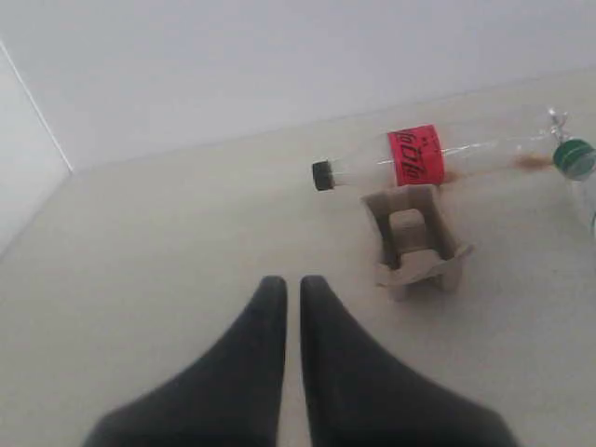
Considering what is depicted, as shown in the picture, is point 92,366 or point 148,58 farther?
point 148,58

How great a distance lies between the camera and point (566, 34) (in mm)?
593

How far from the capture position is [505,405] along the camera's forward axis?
271 mm

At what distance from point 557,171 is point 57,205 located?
0.636m

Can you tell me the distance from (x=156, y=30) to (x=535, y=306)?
0.552m

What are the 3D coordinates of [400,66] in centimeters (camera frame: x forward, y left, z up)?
(62.9, -14.3, 18.6)

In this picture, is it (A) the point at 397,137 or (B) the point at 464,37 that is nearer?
(A) the point at 397,137

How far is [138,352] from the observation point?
1.262ft

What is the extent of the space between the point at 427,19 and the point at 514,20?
4.26 inches

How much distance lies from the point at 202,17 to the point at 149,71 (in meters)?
0.111

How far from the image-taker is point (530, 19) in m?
0.586

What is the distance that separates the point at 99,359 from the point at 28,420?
0.063m

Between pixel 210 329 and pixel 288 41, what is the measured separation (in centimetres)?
40.2

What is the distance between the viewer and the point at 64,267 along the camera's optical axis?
523mm

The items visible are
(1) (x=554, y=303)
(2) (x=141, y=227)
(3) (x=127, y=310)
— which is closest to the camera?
(1) (x=554, y=303)

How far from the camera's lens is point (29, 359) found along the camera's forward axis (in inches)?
16.12

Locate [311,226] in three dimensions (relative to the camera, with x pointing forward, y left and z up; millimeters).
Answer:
(467, -16, -24)

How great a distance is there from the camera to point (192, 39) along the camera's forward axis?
0.623 meters

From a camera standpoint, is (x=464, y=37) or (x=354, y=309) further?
(x=464, y=37)

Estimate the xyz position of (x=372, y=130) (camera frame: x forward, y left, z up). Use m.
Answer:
(0.615, -0.102, 0.097)

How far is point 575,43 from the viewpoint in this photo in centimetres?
59.9

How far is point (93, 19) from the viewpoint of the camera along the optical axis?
615mm

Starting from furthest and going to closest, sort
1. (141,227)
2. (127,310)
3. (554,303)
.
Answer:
(141,227) > (127,310) > (554,303)
